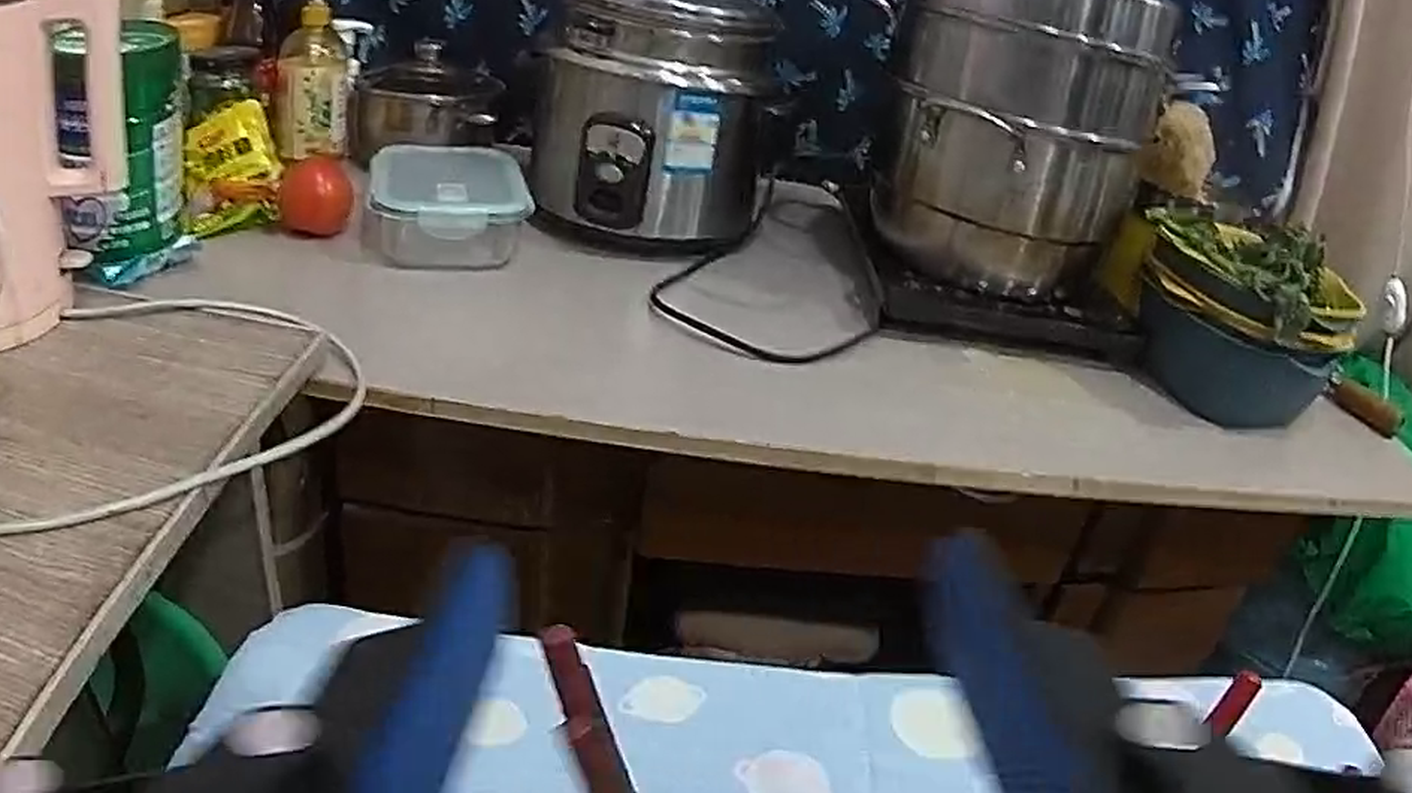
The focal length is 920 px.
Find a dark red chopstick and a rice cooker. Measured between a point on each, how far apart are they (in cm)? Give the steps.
Dark red chopstick: at (581, 710), depth ≈ 17.6 cm
Rice cooker: at (656, 96), depth ≈ 84.1 cm
Gap across the image ≈ 28.1 cm
Depth gap = 84.1 − 17.6 = 66.5 cm
Distance = √(gap across the image² + depth gap²) = √(28.1² + 66.5²) = 72.2 cm
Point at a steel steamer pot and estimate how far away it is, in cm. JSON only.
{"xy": [1030, 56], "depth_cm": 75.0}
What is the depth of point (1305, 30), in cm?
100.6
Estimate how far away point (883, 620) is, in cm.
111.2
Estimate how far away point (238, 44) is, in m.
0.914
